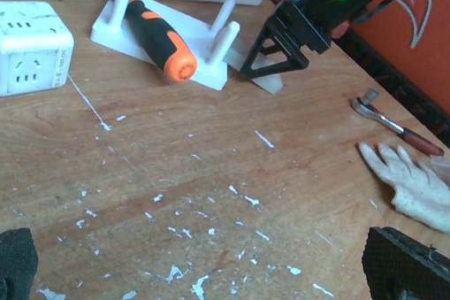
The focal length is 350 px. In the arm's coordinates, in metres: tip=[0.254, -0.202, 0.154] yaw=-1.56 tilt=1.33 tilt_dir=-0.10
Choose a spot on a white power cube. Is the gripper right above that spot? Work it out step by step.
White power cube: at (26, 44)
Spot straight below the gripper: below the image
Error right in the image ≈ -0.104 m
Error up in the image ≈ 0.175 m
Image right, in the arm's axes = (cos(yaw), sin(yaw)) = (cos(-1.56), sin(-1.56)) = (0.011, -1.000)
Image up, in the arm's axes = (-sin(yaw), cos(yaw)) = (1.000, 0.011)
Move = error right × image right + error up × image up = -0.104 × (0.011, -1.000) + 0.175 × (1.000, 0.011) = (0.174, 0.106) m
New position = tip + move = (0.254, -0.202) + (0.174, 0.106) = (0.428, -0.096) m
Length of the move = √(0.174² + 0.106²) = 0.204 m
Lined up (within 0.02 m)? 0.204 ≥ 0.02, so no
